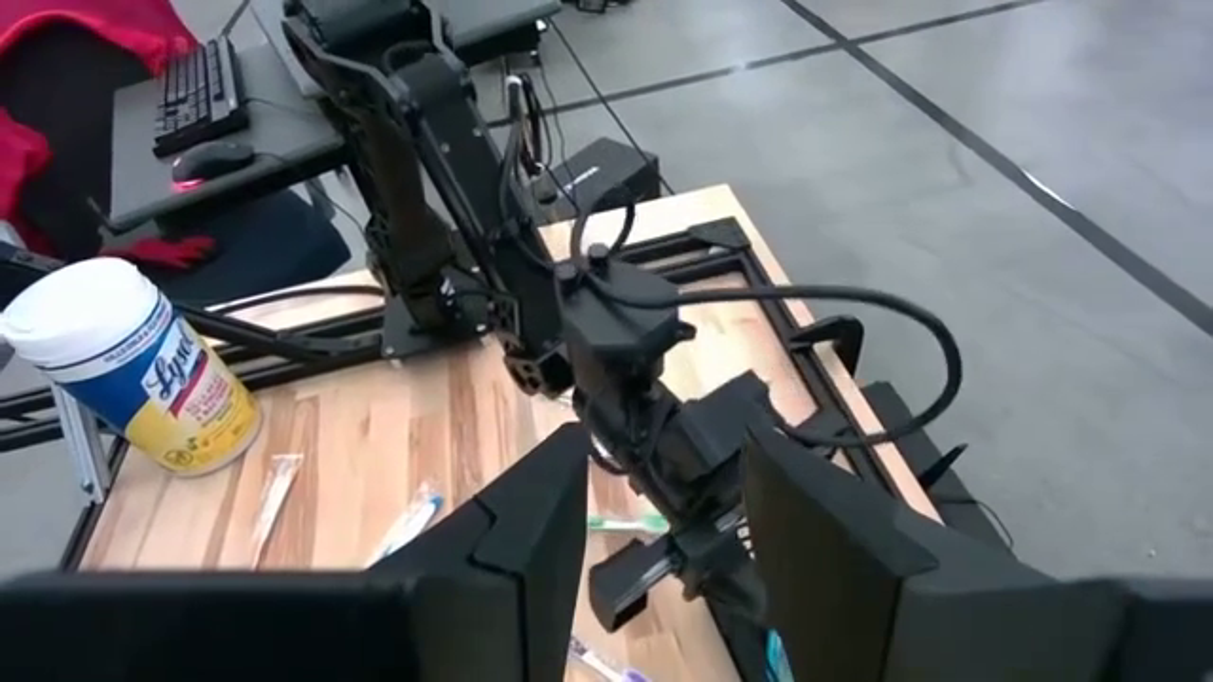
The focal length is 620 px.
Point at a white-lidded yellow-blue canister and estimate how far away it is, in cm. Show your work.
Pixel: (95, 328)
Opposite edges: (97, 414), (177, 313)
Span in pixels = sqrt((177 - 97)**2 + (414 - 313)**2) = 129 px
Physical span ~ 11.1 cm
Depth = focal length * physical span / span in pixels = 620 * 11.1 / 129 = 53.3 cm
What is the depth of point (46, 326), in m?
0.497
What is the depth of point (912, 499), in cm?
50.4
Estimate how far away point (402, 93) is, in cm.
35.6
